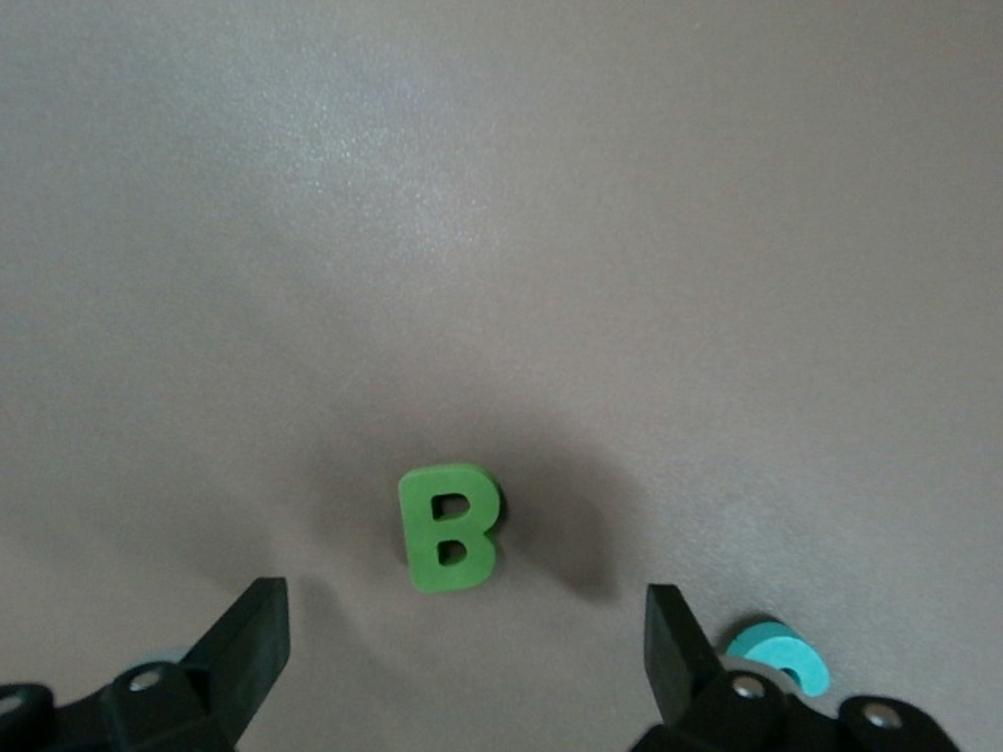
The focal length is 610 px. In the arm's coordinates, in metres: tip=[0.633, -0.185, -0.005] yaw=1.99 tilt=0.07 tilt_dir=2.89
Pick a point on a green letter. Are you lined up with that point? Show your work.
Green letter: at (450, 547)
Where the gripper would land: (468, 612)
Error right in the image: about -0.004 m
Error up in the image: about 0.019 m
Image right, in the arm's axes = (cos(yaw), sin(yaw)) = (cos(1.99), sin(1.99)) = (-0.407, 0.913)
Image up, in the arm's axes = (-sin(yaw), cos(yaw)) = (-0.913, -0.407)
Move = error right * image right + error up * image up = -0.004 * (-0.407, 0.913) + 0.019 * (-0.913, -0.407) = (-0.016, -0.011) m
New position = tip + move = (0.633, -0.185) + (-0.016, -0.011) = (0.617, -0.196) m
Length of the move = sqrt((-0.016)^2 + (-0.011)^2) = 0.019 m
Lined up (within 0.02 m)? 0.019 < 0.02, so yes
